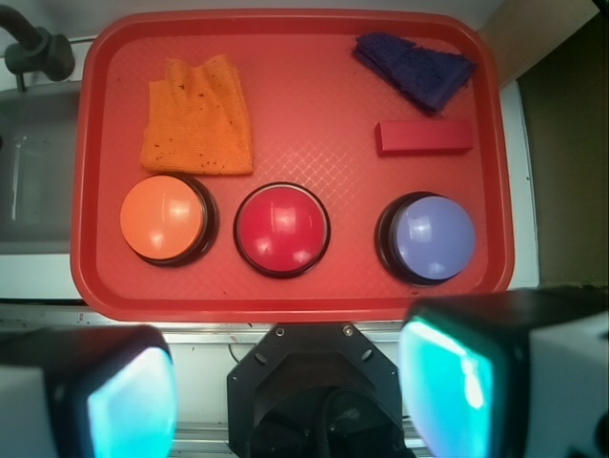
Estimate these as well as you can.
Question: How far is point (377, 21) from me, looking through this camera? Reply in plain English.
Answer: Its depth is about 0.306 metres.

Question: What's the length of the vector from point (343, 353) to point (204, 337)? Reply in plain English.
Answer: Roughly 0.129 metres.

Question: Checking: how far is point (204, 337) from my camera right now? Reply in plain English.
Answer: 0.294 metres from the camera.

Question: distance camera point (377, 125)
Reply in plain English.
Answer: 0.300 metres.

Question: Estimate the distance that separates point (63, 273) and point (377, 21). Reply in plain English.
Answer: It comes to 0.403 metres.

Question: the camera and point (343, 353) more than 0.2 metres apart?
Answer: yes

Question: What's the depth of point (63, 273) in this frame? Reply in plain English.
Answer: The camera is 0.298 metres from point (63, 273).

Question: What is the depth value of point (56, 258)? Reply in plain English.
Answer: Around 0.299 metres.

